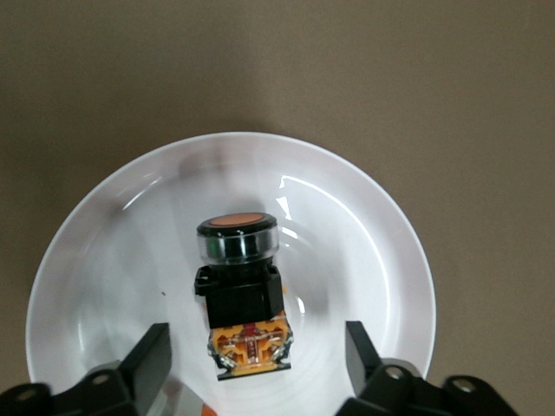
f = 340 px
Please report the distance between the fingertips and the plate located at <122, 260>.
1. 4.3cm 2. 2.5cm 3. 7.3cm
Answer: 3
